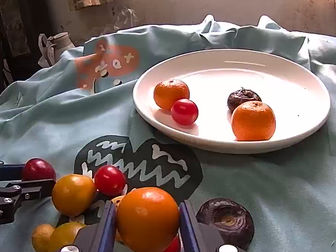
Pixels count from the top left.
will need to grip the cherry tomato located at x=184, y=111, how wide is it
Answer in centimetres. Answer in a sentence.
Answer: Edge to edge, the cherry tomato located at x=184, y=111 spans 3.1 centimetres.
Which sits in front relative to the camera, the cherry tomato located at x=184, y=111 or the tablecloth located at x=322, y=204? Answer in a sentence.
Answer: Between the cherry tomato located at x=184, y=111 and the tablecloth located at x=322, y=204, the lens is nearest to the tablecloth.
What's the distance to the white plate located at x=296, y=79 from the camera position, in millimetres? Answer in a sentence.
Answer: From the viewpoint of this photo, the white plate located at x=296, y=79 is 283 millimetres away.
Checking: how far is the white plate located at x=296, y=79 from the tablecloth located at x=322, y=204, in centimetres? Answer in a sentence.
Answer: The distance separating the white plate located at x=296, y=79 and the tablecloth located at x=322, y=204 is roughly 21.5 centimetres.
